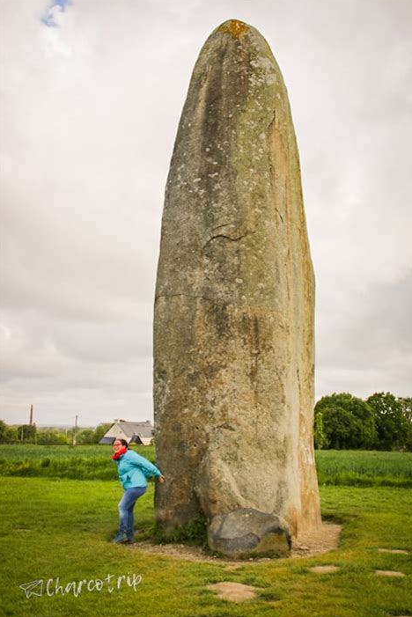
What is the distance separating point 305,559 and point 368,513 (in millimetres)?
4550

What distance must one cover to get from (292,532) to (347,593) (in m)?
3.01

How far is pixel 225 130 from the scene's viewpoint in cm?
1026

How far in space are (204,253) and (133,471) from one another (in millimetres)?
3614

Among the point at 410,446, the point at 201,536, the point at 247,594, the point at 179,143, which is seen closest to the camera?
the point at 247,594

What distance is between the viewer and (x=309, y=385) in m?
11.1

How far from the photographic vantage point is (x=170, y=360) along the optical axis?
379 inches

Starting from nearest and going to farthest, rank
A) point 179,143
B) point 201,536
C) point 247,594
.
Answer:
point 247,594 < point 201,536 < point 179,143

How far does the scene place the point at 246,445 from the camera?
8.82m

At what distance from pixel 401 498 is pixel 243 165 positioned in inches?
364

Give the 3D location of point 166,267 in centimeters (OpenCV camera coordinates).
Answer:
(-66, -70, 1011)

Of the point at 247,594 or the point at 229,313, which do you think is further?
the point at 229,313

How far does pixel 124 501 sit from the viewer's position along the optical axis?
357 inches

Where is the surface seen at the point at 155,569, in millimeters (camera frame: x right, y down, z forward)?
(-594, 3069, 7061)

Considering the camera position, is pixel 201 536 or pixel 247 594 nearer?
pixel 247 594

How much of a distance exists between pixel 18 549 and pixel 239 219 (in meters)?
5.83

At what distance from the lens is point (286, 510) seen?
8.77 meters

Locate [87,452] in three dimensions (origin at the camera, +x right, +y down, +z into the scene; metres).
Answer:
(-7.08, 8.63, 35.94)

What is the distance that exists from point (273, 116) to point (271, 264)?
2814 millimetres

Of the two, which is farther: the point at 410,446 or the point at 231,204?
the point at 410,446

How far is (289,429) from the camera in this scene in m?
9.18

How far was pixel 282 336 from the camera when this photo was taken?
941 centimetres

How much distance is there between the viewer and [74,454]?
1355 inches
